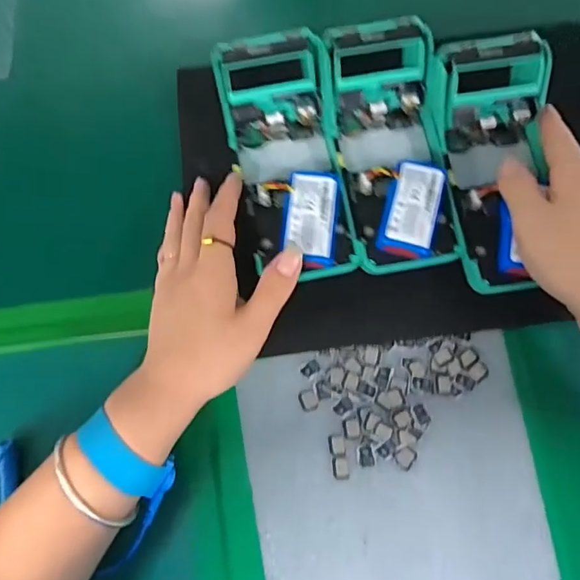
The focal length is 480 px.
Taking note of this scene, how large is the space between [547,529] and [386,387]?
13.6 centimetres

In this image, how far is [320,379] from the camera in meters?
0.347

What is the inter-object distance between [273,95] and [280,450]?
0.251 m

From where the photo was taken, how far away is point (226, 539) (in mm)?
321

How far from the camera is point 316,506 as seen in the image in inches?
12.80

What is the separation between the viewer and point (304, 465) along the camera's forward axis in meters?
0.332

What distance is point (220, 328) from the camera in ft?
0.929

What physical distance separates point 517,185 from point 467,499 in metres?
0.211

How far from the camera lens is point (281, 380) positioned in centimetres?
34.7

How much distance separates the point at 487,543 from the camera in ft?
1.035

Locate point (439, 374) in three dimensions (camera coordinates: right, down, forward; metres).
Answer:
(0.108, 0.061, 0.346)

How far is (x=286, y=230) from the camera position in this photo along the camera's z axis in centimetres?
32.0

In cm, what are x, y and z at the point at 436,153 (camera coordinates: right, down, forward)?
(10.7, -10.0, 35.0)

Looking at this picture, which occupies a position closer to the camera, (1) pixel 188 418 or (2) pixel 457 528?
(1) pixel 188 418

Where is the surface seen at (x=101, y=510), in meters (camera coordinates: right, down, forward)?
(-0.107, 0.126, 0.270)

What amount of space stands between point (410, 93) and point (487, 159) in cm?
7.4

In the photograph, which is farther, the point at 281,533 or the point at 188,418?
the point at 281,533

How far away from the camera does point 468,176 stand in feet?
1.159

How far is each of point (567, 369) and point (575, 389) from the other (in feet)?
0.049

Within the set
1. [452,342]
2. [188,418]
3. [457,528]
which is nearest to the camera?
[188,418]

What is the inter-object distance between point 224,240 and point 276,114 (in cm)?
11.0

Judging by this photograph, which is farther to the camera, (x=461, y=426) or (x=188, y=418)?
(x=461, y=426)

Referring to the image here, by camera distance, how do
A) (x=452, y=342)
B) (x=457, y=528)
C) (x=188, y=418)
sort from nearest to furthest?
(x=188, y=418) → (x=457, y=528) → (x=452, y=342)
